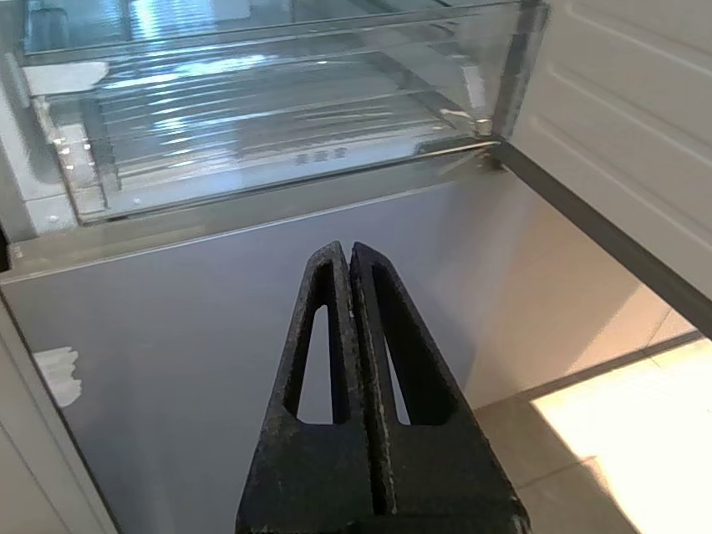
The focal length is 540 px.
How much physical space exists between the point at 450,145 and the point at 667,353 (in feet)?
3.62

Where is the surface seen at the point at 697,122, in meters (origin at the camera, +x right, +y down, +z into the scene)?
(0.241, -0.103, 0.412)

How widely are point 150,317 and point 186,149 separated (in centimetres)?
17.9

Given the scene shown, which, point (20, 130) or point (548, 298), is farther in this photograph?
point (548, 298)

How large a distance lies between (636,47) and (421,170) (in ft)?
0.79

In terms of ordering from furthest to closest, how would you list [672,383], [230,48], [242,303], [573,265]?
[672,383] > [573,265] > [242,303] > [230,48]

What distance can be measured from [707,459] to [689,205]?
1.04 m

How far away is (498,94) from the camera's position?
567 mm

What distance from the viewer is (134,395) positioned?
2.006 ft

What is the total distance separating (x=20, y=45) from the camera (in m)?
0.41

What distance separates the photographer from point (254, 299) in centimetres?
59.6

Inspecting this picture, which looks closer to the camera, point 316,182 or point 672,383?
point 316,182

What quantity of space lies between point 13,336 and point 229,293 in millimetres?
270

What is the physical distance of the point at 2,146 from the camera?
45.3 centimetres

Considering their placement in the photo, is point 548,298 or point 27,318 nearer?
point 27,318

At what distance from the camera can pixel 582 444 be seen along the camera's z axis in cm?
124.0

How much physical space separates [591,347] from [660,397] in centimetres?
29.6

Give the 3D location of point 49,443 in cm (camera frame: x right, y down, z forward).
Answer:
(-43.8, 25.2, 72.5)

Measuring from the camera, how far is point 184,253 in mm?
520

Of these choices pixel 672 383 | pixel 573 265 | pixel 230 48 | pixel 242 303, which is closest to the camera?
pixel 230 48

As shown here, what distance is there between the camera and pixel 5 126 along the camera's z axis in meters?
0.45

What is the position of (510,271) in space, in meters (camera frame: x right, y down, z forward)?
(0.214, 0.006, 0.792)

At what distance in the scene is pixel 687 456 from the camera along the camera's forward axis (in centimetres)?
123.1
